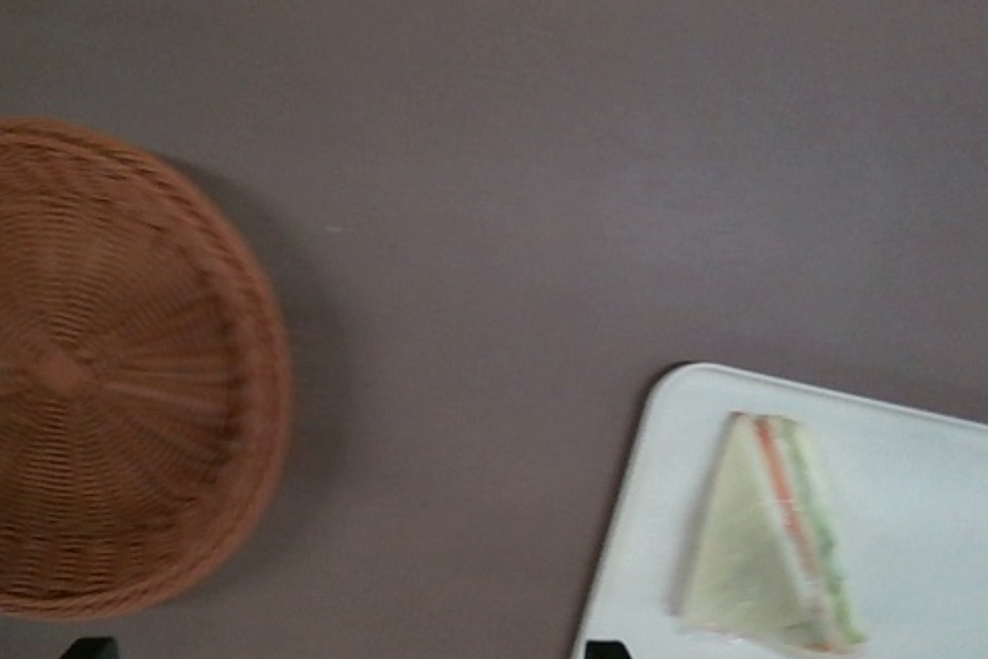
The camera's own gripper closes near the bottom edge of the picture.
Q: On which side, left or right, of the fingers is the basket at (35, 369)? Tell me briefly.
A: Left.
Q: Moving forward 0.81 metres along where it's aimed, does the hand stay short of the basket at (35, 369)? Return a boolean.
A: False
